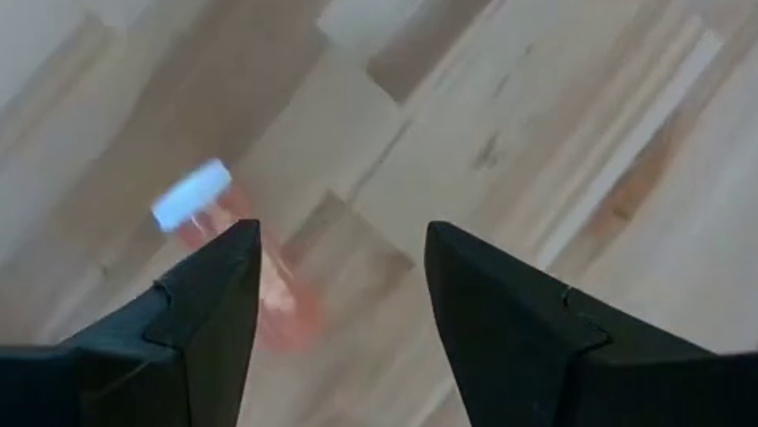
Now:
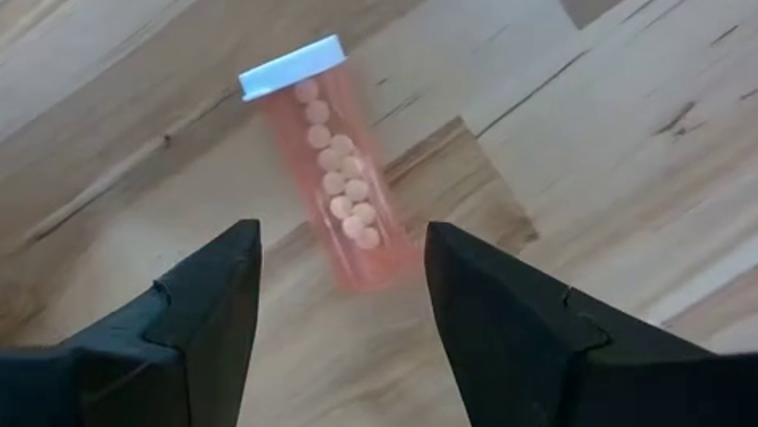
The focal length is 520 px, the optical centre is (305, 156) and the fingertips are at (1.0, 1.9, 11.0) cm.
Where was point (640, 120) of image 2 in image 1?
[462, 159]
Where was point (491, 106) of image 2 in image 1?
[352, 177]
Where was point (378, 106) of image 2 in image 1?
[266, 202]
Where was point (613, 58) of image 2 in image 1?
[430, 120]
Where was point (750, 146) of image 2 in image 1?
[541, 157]
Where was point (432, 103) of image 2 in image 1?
[307, 188]
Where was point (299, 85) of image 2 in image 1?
[203, 204]
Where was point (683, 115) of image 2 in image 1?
[491, 147]
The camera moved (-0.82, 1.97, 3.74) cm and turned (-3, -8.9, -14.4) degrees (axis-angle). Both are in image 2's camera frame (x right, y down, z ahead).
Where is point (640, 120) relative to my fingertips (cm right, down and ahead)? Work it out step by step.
In image 1: (462, 159)
Lens distortion: small
With the camera's turn undone = (462, 159) rotated by (3, 8.9, 14.4) degrees = (552, 183)
Disparity in x = 552 - 640 = -88 px
Pixels from centre = 552 - 305 = 247 px
Depth = (focal length * move right - pixels from centre * move ahead) / disparity = (520 * (-0.82) - 247 * 3.74) / (-88) = (-426.4 - 923.78) / (-88) = -1350.18 / (-88) = 15.3 cm
Right of the camera = (x - centre x) * depth / focal length = (640 - 305) * 15.3 / 520 = 9.9 cm
Down from the camera = (y - centre y) * depth / focal length = (120 - 156) * 15.3 / 520 = -1.1 cm
From the fingertips = (right, down, depth) - fingertips = (9.9, -1.1, 15.3) - (1.0, 1.9, 11.0) = (8.9, -3.0, 4.3) cm
Between the fingers? no
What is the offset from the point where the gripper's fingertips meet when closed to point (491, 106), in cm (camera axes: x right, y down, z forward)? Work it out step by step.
In image 1: (352, 177)
Lens distortion: small
With the camera's turn undone = (352, 177) rotated by (3, 8.9, 14.4) degrees = (431, 172)
Disparity in y = 172 - 106 = 66 px
Pixels from centre = 172 - 156 = 16 px
Depth = (focal length * move down - pixels from centre * move ahead) / disparity = (520 * 1.97 - 16 * 3.74) / 66 = (1024.4 - 59.84) / 66 = 964.56 / 66 = 14.6 cm
Right of the camera = (x - centre x) * depth / focal length = (491 - 305) * 14.6 / 520 = 5.2 cm
Down from the camera = (y - centre y) * depth / focal length = (106 - 156) * 14.6 / 520 = -1.4 cm
From the fingertips = (right, down, depth) - fingertips = (5.2, -1.4, 14.6) - (1.0, 1.9, 11.0) = (4.2, -3.3, 3.6) cm
Between the fingers? no
